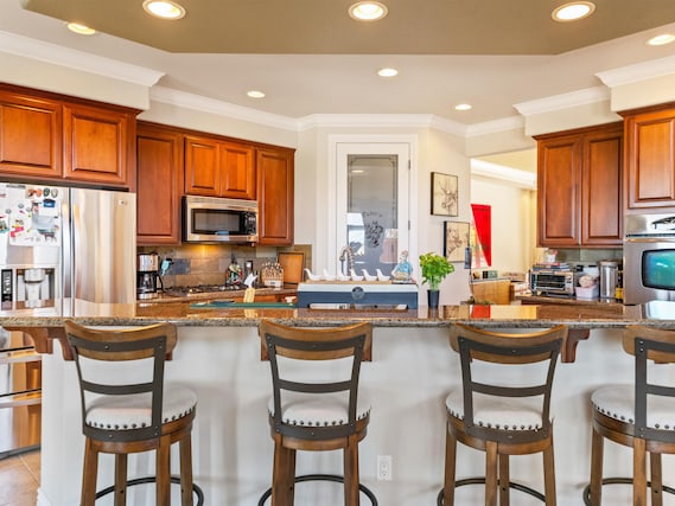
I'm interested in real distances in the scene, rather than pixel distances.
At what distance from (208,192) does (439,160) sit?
2.38 metres

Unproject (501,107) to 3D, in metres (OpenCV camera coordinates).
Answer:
(1.57, -1.40, 4.30)

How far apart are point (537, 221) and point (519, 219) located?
15.0ft

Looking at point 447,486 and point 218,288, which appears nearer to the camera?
point 447,486

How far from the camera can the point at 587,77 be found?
3.55 meters

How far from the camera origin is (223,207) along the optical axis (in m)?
4.37

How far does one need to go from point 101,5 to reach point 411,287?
6.29 ft

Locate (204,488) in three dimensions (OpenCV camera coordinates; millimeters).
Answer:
(-629, 1120, 2172)

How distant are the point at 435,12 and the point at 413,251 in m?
2.75

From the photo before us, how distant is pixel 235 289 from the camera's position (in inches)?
174

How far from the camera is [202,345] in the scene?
2157 millimetres

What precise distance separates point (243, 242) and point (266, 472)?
2.70 m

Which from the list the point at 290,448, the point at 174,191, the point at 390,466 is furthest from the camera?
the point at 174,191

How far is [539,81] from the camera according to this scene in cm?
362

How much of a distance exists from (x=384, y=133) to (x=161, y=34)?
8.76 feet

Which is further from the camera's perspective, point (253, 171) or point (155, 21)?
point (253, 171)

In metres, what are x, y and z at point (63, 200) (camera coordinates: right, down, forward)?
(-1.87, -0.36, 3.17)

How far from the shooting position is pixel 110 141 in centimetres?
348

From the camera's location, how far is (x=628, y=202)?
11.3ft

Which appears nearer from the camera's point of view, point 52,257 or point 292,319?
point 292,319

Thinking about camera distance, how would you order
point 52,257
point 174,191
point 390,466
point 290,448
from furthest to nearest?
1. point 174,191
2. point 52,257
3. point 390,466
4. point 290,448

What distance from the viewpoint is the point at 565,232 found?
4.08 metres

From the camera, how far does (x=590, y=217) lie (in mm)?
3915
